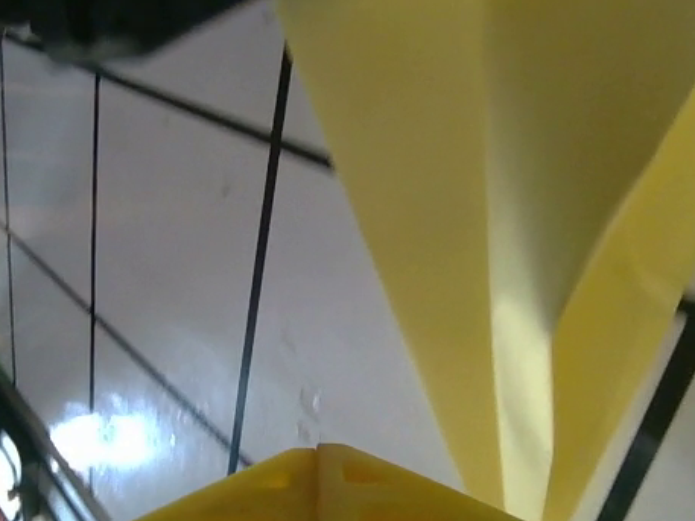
Kindly provide the distance between point (672,55) and point (394,117). Give it in cm. Round it.
=> 5 cm
Quick one: depth of point (607,233) in cm? Round it.
=> 10 cm
What depth does the camera see point (394,117) at in cm? Round it.
=> 13 cm
What's the z-distance of point (662,114) from the camera in cm? Round it.
=> 9 cm
